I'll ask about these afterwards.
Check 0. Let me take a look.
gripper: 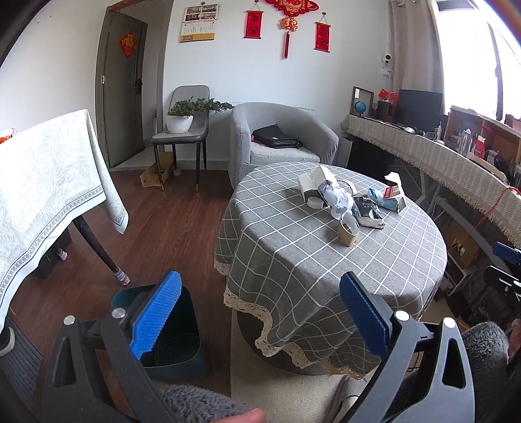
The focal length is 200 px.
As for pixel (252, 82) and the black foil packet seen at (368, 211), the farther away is pixel (252, 82).
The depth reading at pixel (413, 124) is 117.3cm.
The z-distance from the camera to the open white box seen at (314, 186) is 36.1cm.
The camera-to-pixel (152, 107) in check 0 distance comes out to 222.6cm.
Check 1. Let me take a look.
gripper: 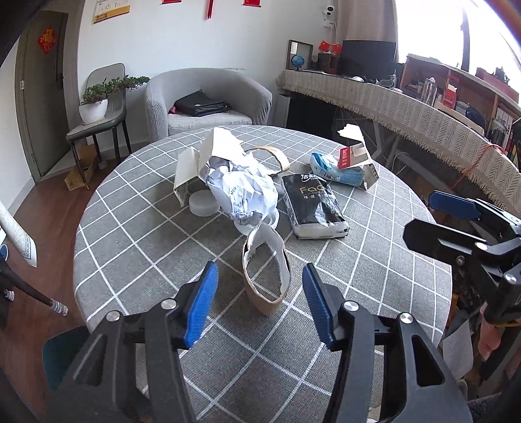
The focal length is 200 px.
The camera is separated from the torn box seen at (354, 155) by 25.7cm.
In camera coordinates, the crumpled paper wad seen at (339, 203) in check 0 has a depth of 31.4cm.
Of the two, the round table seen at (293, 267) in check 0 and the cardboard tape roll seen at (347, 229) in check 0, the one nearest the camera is the round table.
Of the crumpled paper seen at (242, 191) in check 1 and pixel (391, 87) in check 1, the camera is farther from pixel (391, 87) in check 1.
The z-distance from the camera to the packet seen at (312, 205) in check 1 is 17.3cm.
